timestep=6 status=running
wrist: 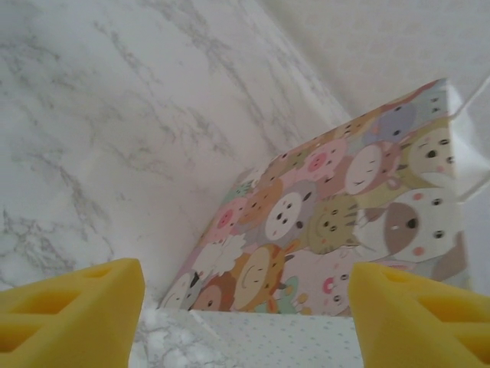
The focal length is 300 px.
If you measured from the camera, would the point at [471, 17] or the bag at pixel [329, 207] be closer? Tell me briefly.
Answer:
Should be the bag at pixel [329, 207].
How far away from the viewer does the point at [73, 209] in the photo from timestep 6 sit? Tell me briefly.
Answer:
It's 27.5 cm away.
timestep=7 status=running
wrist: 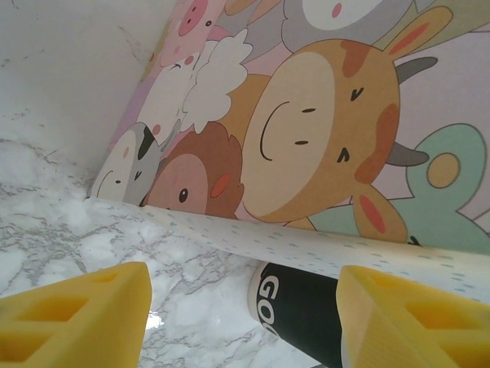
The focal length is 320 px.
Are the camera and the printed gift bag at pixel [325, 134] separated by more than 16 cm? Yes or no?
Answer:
no
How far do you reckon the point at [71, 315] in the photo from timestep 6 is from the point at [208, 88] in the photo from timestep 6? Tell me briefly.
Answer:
Around 40.6 cm, point to point.
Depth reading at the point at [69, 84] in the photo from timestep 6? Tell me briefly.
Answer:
About 30.1 cm.
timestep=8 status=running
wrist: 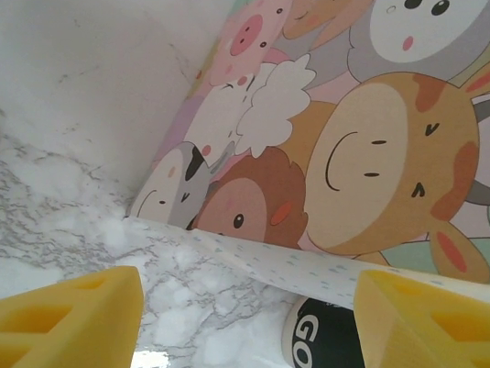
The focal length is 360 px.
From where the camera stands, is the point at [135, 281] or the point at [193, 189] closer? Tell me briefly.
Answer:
Looks like the point at [135, 281].
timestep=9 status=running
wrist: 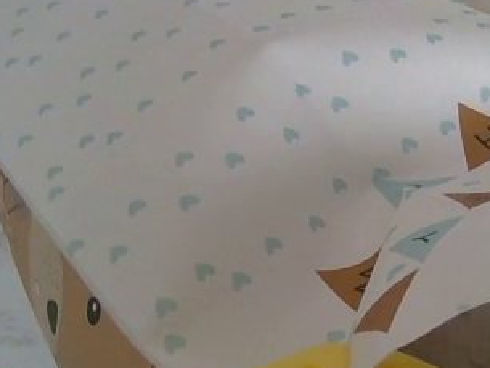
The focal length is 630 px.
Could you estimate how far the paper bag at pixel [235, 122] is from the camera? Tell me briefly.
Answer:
About 15.5 cm from the camera.
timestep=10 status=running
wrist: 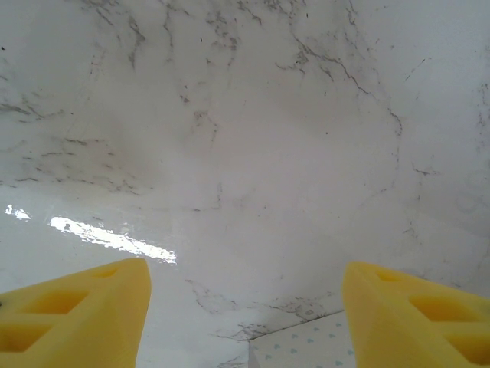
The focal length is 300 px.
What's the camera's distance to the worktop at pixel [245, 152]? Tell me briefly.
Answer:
About 12.7 cm.
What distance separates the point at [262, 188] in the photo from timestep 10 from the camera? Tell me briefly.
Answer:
About 13.7 cm from the camera.
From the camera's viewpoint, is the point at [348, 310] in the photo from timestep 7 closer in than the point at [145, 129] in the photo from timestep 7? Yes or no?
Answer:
yes
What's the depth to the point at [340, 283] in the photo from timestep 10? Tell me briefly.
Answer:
It's roughly 18.4 cm from the lens.
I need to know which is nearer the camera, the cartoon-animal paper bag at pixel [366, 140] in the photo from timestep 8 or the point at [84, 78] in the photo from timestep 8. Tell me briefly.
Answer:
Pretty sure it's the cartoon-animal paper bag at pixel [366, 140] in the photo from timestep 8.
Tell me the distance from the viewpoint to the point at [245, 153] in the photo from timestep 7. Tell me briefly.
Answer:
It's about 10.2 cm away.
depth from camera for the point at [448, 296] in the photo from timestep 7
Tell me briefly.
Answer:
That's 7.2 cm.
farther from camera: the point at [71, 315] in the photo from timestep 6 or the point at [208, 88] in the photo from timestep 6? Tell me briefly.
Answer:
The point at [208, 88] in the photo from timestep 6, by depth.
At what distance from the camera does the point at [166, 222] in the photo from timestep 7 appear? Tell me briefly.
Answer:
Somewhere near 15.2 cm.
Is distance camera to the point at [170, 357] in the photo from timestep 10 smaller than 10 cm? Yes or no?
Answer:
no
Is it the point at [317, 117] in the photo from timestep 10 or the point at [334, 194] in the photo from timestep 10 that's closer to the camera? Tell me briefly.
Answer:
The point at [317, 117] in the photo from timestep 10 is closest.
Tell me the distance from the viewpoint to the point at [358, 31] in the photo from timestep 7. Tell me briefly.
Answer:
About 8.8 cm from the camera.
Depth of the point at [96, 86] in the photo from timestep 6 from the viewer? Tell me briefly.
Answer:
Looks like 31.9 cm.
